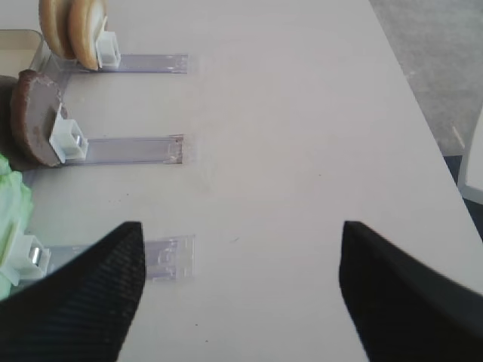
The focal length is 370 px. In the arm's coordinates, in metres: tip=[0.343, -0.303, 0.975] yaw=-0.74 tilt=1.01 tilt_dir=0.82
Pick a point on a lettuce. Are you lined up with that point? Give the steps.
Lettuce: pixel (12, 196)
Going straight down, the gripper lands at: (237, 349)
Gap right in the image ≈ -0.155 m
Gap up in the image ≈ 0.084 m
Image right, in the arm's axes = (cos(yaw), sin(yaw)) = (cos(-0.74), sin(-0.74)) = (0.738, -0.674)
Image up, in the arm's axes = (-sin(yaw), cos(yaw)) = (0.674, 0.738)
Move = gap right * image right + gap up * image up = -0.155 * (0.738, -0.674) + 0.084 * (0.674, 0.738) = (-0.058, 0.166) m
New position = tip + move = (0.343, -0.303) + (-0.058, 0.166) = (0.285, -0.137) m
Distance to move = sqrt((-0.058)^2 + 0.166^2) = 0.176 m
Lined up (within 0.02 m)? 0.176 >= 0.02, so no
